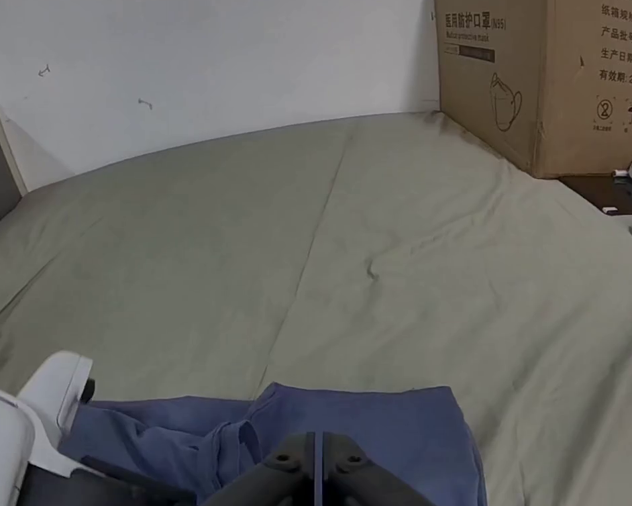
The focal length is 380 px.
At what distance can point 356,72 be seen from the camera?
42.79 inches

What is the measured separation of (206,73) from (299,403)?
1074 mm

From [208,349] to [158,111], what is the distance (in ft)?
3.260

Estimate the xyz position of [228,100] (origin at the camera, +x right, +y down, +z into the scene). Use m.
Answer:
(-0.268, -0.472, 1.106)

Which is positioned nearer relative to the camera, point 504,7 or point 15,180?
point 504,7

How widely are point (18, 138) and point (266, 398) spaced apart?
55.26 inches

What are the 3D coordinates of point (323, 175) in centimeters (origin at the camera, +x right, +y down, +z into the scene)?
(1.5, -15.0, 72.6)

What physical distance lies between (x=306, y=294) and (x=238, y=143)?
2.421ft

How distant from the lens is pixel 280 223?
57.9cm

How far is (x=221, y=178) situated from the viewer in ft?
2.611

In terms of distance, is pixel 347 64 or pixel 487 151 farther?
pixel 347 64

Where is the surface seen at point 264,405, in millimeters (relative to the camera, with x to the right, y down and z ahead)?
(-39, 116, 273)

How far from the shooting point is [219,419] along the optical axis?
276 mm

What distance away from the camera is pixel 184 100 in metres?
1.091

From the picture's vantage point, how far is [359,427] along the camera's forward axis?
0.240 m

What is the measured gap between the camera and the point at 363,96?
113.0 centimetres

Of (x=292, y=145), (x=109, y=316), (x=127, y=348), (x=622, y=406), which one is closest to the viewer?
(x=622, y=406)

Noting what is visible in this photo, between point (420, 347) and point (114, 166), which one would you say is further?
point (114, 166)

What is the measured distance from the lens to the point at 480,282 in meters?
0.405

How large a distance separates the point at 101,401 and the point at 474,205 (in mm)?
559

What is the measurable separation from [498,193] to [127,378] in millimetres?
593

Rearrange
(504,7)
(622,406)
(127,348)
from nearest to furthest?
(622,406) < (127,348) < (504,7)

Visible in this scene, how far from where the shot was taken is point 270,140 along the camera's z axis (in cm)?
100.7
